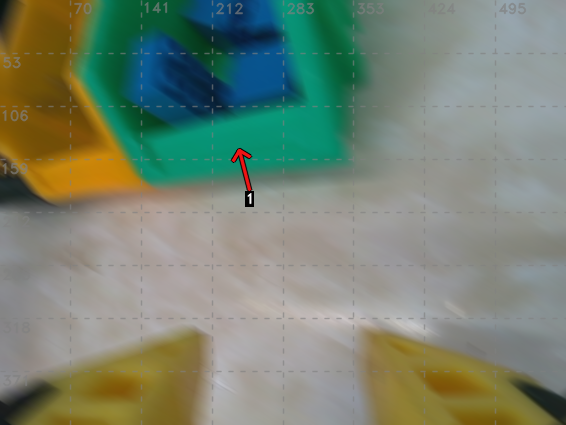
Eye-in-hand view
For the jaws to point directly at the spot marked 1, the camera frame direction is up.
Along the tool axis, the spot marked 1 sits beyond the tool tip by 3.5 inches.
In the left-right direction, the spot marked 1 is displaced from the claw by 0.8 inches to the left.
